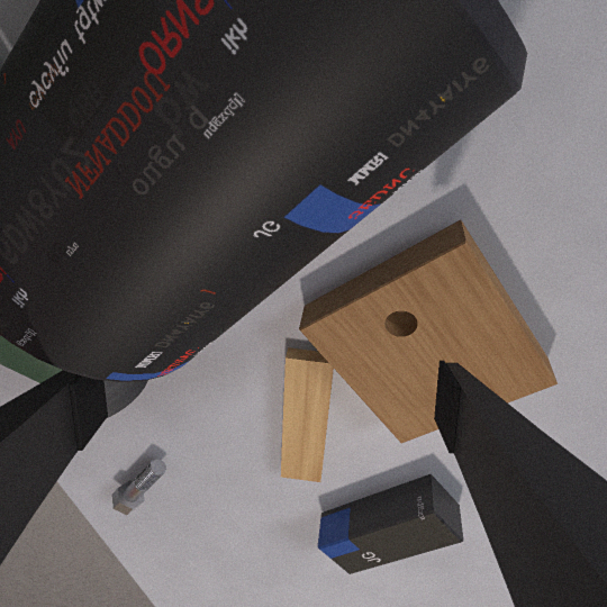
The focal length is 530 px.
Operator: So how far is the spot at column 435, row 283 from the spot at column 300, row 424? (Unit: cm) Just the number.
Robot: 8.8
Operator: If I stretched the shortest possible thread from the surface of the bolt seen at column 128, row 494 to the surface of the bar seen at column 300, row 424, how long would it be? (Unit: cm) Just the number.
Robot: 5.3
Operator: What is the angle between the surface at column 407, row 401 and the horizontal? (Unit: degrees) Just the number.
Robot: 0
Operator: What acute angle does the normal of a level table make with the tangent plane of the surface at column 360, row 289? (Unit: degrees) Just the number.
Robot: 1
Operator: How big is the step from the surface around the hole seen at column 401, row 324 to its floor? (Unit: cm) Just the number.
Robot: 0.7
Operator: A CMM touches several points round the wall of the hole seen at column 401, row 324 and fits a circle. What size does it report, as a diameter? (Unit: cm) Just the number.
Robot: 1.1
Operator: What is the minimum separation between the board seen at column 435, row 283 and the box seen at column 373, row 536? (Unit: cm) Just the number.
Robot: 3.7
